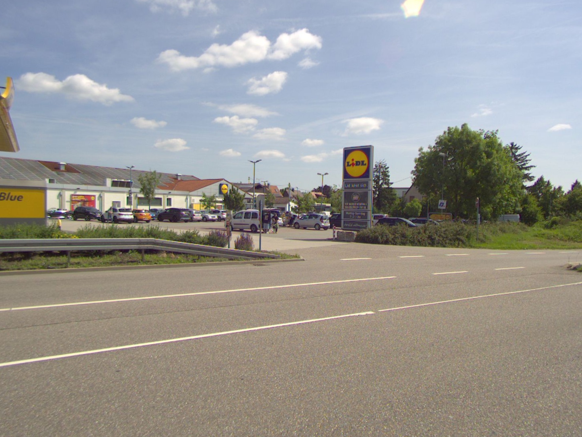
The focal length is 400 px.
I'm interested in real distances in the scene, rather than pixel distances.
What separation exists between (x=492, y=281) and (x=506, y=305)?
3.08 m

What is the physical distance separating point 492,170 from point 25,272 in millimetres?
29319

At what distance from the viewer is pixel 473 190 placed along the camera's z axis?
30.1 metres

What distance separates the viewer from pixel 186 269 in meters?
10.9

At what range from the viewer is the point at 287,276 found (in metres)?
10.1

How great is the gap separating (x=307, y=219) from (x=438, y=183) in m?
14.2

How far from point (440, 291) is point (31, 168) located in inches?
2666

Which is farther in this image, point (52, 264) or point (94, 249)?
point (94, 249)

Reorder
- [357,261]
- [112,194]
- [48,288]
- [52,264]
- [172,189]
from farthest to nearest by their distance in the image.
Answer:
[172,189], [112,194], [357,261], [52,264], [48,288]

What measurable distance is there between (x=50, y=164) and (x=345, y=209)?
5862cm

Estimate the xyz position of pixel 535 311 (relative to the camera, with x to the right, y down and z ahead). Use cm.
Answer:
(399, 147, 669)

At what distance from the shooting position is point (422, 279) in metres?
10.0

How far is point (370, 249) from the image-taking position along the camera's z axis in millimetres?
18218

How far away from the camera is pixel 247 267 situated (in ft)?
37.3

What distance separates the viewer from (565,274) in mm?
11213

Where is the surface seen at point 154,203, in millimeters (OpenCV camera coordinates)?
(-22448, -2353, 63815)

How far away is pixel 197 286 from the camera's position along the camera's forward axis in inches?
323

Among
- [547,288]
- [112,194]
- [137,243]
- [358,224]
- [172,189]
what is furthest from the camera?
[172,189]

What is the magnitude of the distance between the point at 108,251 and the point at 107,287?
16.1 ft

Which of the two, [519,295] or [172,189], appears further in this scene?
[172,189]

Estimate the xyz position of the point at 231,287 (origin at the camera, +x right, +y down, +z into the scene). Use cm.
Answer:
(-125, 139, 824)

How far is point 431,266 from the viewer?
12504 mm

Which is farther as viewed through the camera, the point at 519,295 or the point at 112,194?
the point at 112,194
